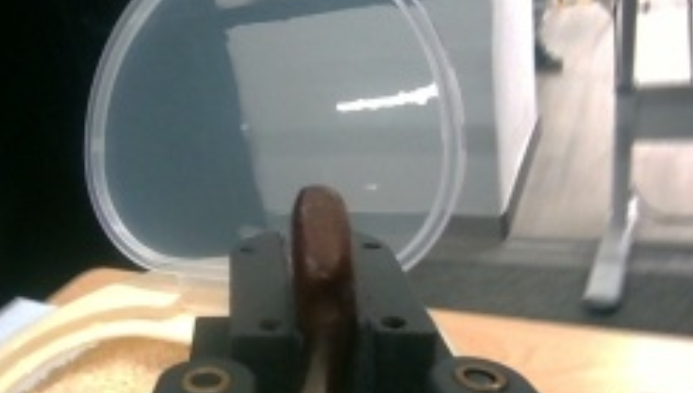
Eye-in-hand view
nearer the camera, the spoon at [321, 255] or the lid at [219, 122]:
the spoon
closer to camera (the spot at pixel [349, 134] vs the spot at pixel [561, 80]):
the spot at pixel [349, 134]
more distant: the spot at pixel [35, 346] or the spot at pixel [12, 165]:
the spot at pixel [12, 165]
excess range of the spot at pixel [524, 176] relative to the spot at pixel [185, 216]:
76.1 inches
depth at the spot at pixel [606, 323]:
58.3 inches
